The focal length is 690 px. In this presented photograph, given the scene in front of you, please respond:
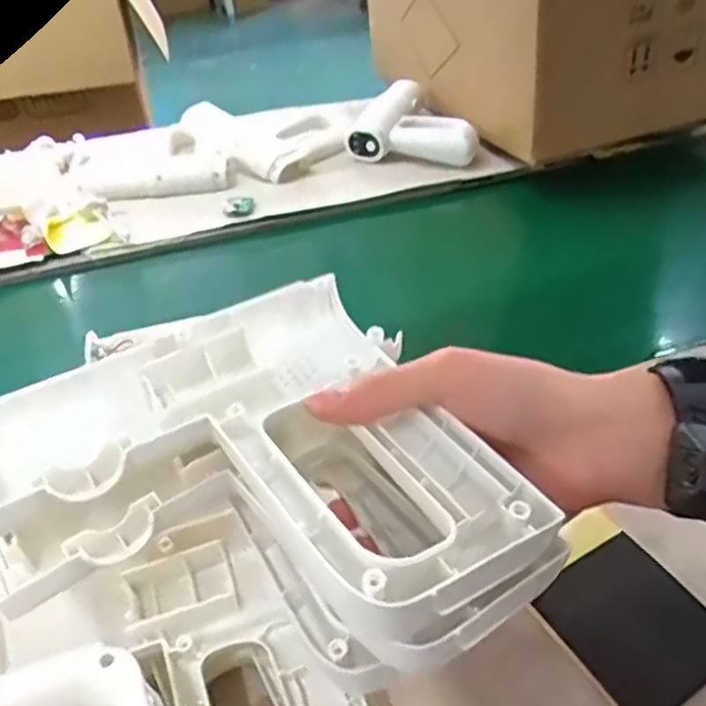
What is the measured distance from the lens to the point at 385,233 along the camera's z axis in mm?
975

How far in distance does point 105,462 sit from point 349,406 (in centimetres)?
11.0

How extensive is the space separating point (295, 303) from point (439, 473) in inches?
4.80

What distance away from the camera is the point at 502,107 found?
2.999 ft

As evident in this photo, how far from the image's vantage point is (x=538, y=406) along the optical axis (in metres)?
0.29

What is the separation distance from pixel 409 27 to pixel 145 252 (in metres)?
0.53

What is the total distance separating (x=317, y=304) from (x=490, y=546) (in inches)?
6.32

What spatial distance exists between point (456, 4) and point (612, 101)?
268 millimetres

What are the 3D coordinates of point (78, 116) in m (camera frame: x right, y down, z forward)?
(-0.594, -0.510, 1.485)

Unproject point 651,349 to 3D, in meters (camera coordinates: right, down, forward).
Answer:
(0.477, -0.006, 1.097)

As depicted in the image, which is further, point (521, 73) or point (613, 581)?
point (521, 73)

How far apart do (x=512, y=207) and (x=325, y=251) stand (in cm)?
26.2

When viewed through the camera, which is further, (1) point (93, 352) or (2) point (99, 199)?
(2) point (99, 199)

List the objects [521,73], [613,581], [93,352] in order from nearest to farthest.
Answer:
[613,581], [93,352], [521,73]

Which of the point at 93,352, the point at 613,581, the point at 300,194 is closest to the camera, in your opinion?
the point at 613,581

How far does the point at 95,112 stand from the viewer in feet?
4.84

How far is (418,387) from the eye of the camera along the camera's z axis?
0.29 meters

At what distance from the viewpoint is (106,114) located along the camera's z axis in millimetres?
1478

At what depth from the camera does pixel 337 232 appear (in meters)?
0.94

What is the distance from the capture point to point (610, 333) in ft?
3.52

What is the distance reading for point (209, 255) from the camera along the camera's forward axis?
851 mm

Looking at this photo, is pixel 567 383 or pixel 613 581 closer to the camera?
pixel 567 383

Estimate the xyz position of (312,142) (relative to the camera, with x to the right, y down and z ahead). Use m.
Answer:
(-0.056, -0.292, 0.954)
